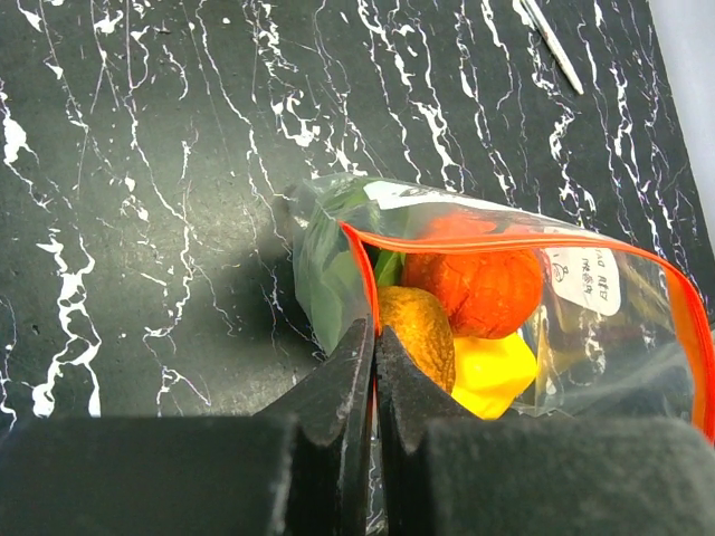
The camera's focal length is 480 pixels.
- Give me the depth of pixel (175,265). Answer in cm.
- Roughly 33.9 cm
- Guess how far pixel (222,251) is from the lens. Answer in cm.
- Roughly 35.3 cm
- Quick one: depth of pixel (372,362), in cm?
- Roughly 11.4 cm
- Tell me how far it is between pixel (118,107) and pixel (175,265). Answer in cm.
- Roughly 11.2 cm
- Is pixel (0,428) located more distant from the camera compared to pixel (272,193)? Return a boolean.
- False
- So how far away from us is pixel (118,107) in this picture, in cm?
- Roughly 33.2 cm
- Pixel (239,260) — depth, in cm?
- Roughly 35.8 cm
